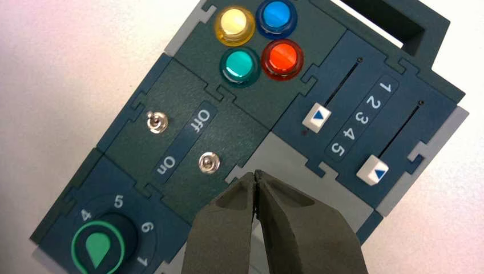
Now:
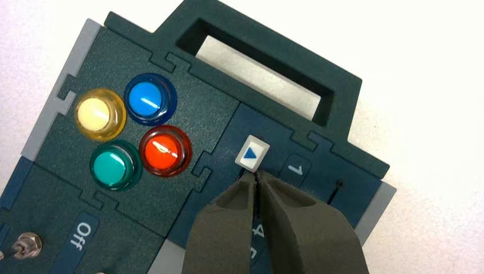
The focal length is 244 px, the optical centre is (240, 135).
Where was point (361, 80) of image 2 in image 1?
[449, 22]
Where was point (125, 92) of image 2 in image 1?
[260, 8]
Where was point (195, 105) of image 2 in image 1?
[311, 27]
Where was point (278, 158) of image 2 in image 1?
[373, 76]
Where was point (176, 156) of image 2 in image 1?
[292, 62]
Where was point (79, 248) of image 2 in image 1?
[197, 130]
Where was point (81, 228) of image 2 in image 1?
[202, 114]
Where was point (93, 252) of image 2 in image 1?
[208, 135]
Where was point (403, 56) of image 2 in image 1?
[468, 33]
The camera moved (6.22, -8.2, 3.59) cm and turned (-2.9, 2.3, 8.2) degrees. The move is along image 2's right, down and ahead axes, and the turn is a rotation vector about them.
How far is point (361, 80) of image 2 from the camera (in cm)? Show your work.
Same point in image 1: (449, 22)
Lens distortion: small
Corrected for the turn = (449, 22) rotated by (2.9, -2.3, -8.2) degrees = (419, -18)
Shift in y = -18 - 80 = -98 px
Pixels from centre = -18 - 135 = -153 px
Depth = (focal length * move down - pixels from centre * move ahead) / shift = (244 * (-8.2) - (-153) * 3.59) / (-98) = (-2000.8 - (-549.27)) / (-98) = -1451.53 / (-98) = 14.8 cm
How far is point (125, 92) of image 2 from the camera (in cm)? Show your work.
Same point in image 1: (260, 8)
Lens distortion: small
Corrected for the turn = (260, 8) rotated by (2.9, -2.3, -8.2) degrees = (231, -9)
Shift in x = 231 - 125 = 106 px
Pixels from centre = 231 - 240 = -9 px
Depth = (focal length * move right - pixels from centre * move ahead) / shift = (244 * 6.22 - (-9) * 3.59) / 106 = (1517.68 - (-32.31)) / 106 = 1549.99 / 106 = 14.6 cm
